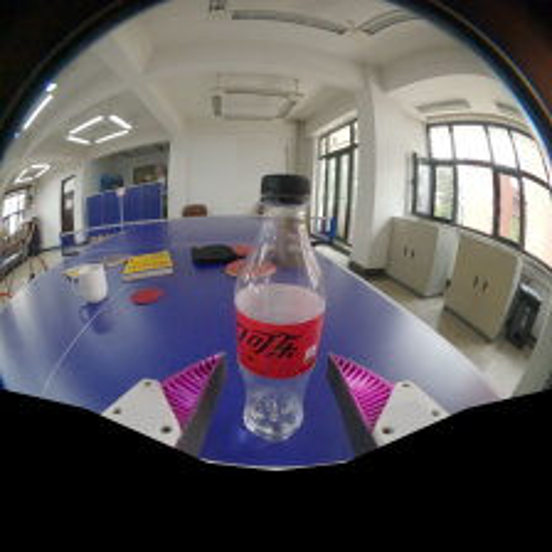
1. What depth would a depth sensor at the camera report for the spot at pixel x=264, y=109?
4.68 metres.
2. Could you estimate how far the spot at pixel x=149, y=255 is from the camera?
0.82 metres.
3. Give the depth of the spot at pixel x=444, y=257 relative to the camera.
2.16 metres.
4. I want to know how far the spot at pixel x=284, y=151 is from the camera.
5.95 metres.
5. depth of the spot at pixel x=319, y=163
5.52 metres.
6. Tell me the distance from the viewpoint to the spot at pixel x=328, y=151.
5.03 metres.
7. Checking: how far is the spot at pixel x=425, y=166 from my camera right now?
2.79 metres.
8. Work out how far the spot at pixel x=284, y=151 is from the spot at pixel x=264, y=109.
1.59 metres.
